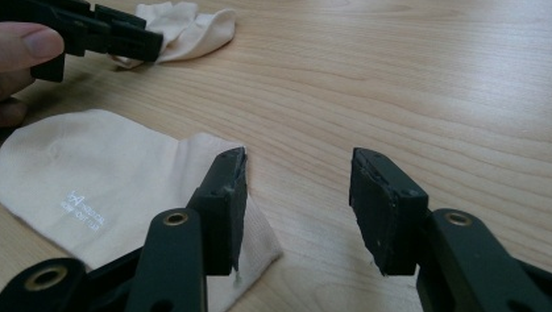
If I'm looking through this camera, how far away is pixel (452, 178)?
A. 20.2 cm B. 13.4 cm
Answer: B. 13.4 cm
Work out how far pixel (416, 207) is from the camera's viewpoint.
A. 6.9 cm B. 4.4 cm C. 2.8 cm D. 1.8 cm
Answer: A. 6.9 cm
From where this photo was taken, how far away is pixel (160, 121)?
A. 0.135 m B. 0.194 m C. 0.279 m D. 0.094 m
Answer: B. 0.194 m
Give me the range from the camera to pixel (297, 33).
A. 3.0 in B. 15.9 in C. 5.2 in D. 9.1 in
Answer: D. 9.1 in
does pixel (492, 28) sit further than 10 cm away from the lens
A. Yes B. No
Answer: A. Yes
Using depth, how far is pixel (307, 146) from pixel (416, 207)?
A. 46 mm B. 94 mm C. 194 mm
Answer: B. 94 mm
